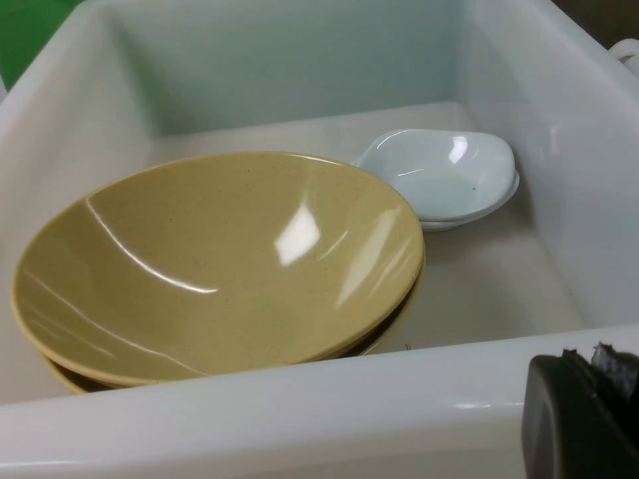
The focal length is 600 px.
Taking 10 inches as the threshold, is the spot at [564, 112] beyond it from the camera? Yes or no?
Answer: yes
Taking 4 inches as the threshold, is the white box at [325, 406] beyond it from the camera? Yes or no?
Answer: yes
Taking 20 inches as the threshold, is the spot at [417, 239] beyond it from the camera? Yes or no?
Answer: no
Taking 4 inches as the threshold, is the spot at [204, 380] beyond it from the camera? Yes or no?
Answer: yes
